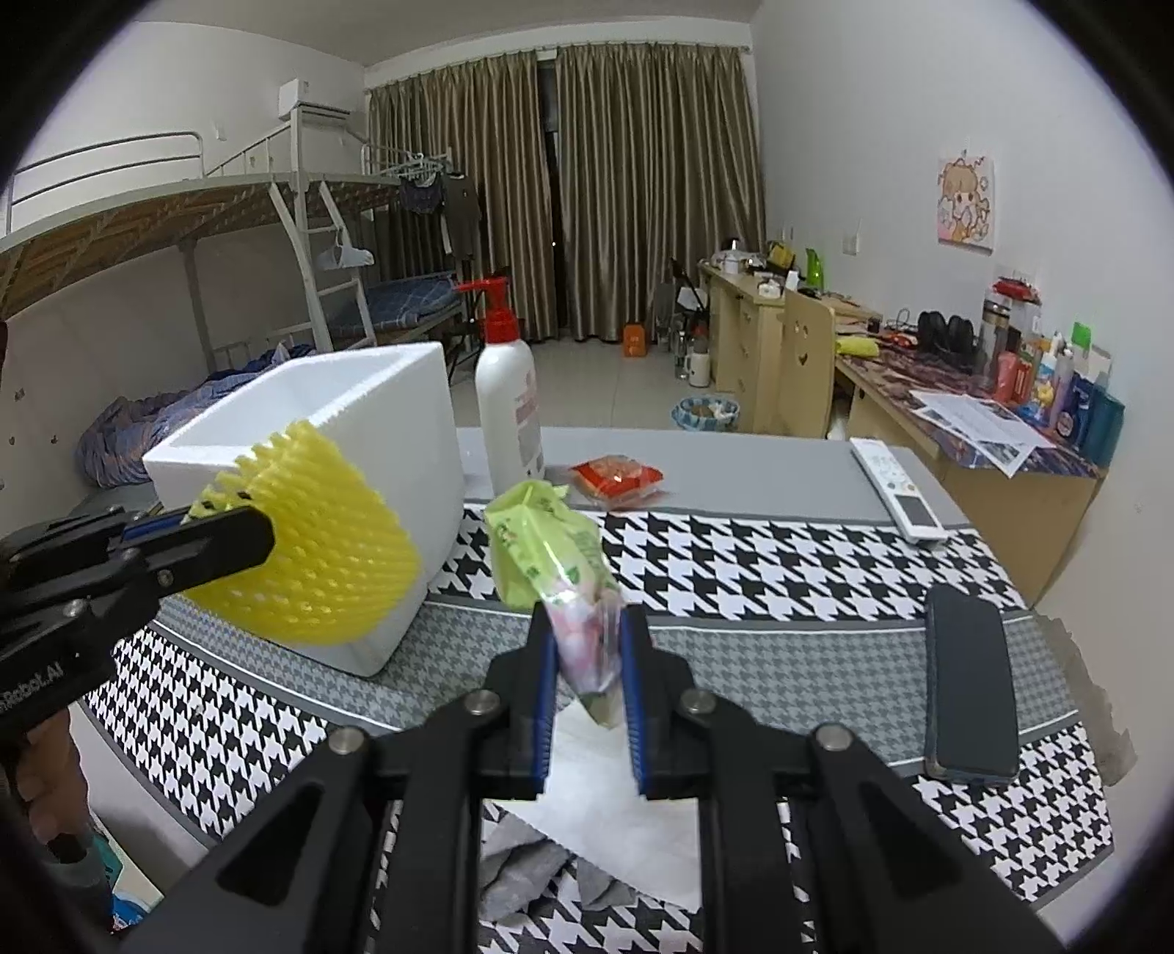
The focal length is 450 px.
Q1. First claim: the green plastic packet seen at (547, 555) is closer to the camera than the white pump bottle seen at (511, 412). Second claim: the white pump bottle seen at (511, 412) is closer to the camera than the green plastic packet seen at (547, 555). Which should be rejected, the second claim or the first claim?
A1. the second claim

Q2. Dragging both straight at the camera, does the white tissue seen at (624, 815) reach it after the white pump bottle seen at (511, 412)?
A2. no

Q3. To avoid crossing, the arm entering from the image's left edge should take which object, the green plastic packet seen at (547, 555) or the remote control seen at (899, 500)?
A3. the green plastic packet

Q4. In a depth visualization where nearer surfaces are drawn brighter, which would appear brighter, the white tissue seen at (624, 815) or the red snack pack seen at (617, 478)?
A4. the white tissue

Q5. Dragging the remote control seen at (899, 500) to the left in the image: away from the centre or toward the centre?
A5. toward the centre

